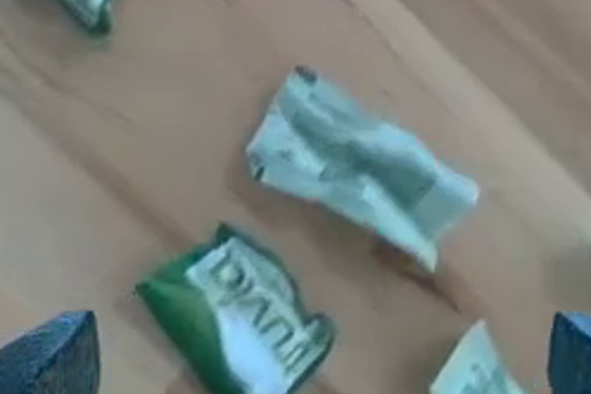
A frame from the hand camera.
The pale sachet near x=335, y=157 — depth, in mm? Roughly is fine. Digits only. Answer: 210
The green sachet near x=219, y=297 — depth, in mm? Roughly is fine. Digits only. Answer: 206
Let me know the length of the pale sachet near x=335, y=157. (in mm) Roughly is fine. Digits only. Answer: 59
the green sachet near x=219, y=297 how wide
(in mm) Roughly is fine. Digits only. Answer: 48
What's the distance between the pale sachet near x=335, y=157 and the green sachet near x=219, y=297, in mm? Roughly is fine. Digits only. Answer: 49
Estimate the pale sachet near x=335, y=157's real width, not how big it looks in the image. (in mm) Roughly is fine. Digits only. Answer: 28
